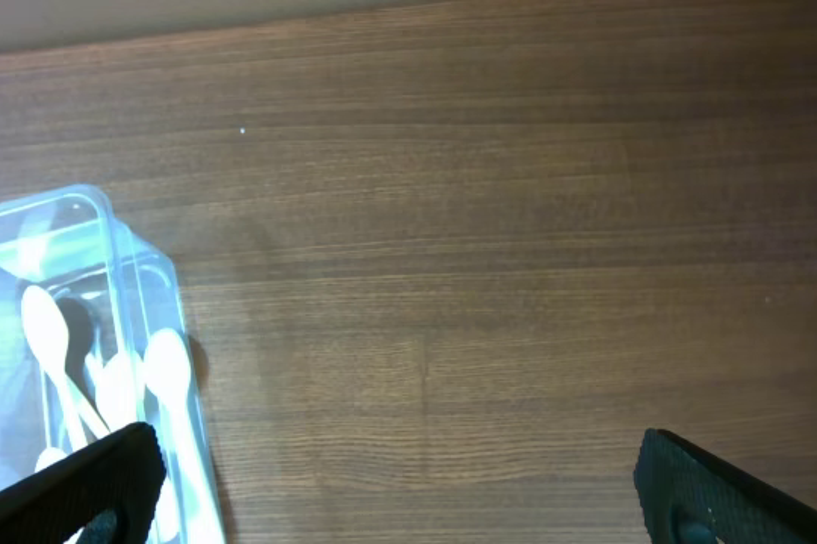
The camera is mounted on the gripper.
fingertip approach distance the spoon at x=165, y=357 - 213 mm
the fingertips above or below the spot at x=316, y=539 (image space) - above
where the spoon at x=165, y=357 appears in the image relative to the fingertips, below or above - above
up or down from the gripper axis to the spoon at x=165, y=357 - down
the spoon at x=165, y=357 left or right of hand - left
